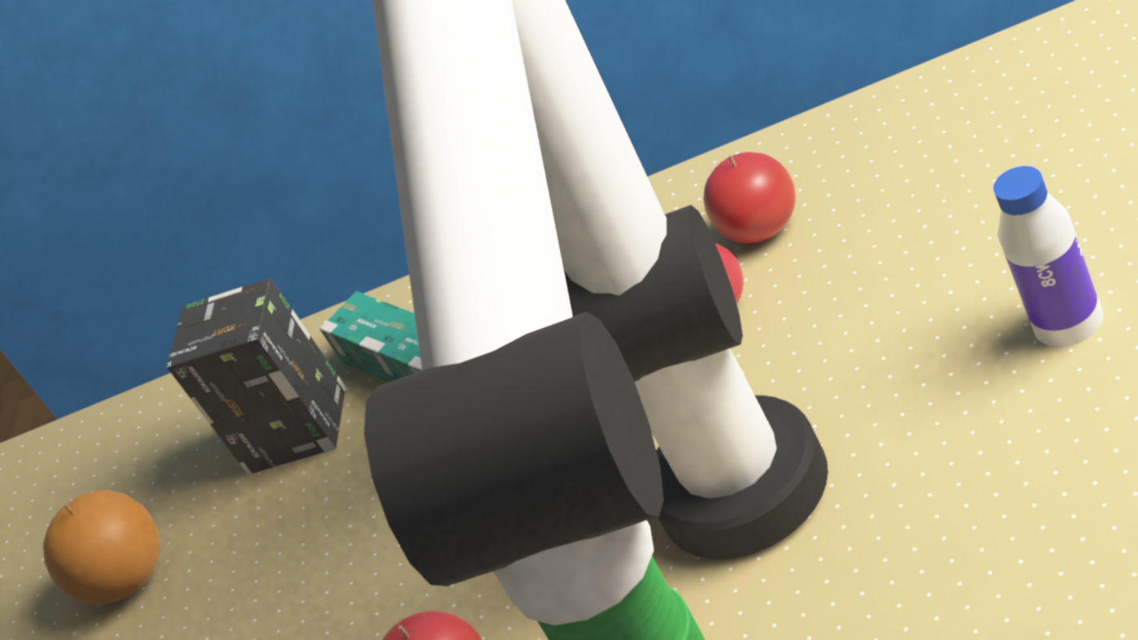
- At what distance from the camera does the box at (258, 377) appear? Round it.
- 1.5 m
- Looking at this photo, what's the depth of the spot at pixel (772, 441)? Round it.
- 1.3 m
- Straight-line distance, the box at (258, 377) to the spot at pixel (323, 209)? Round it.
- 0.4 m
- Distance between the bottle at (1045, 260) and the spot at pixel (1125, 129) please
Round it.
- 0.2 m
